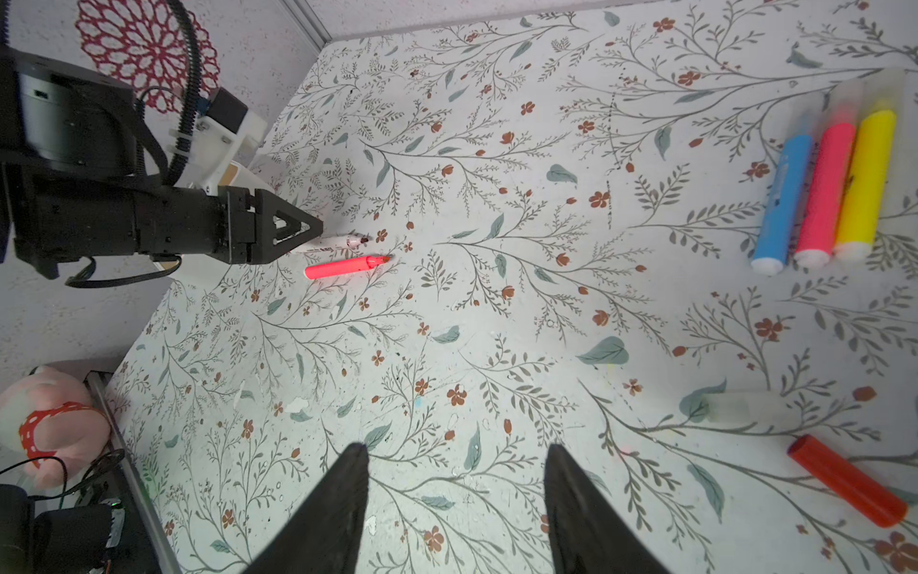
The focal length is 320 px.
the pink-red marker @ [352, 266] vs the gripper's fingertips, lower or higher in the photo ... higher
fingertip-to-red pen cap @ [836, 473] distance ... 21 cm
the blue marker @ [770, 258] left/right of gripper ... right
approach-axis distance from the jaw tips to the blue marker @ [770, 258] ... 12 cm
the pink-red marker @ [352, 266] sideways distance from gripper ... 11 cm left
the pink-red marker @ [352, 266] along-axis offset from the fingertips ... 27 cm
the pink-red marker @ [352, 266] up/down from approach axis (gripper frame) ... 7 cm down
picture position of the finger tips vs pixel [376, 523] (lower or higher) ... higher
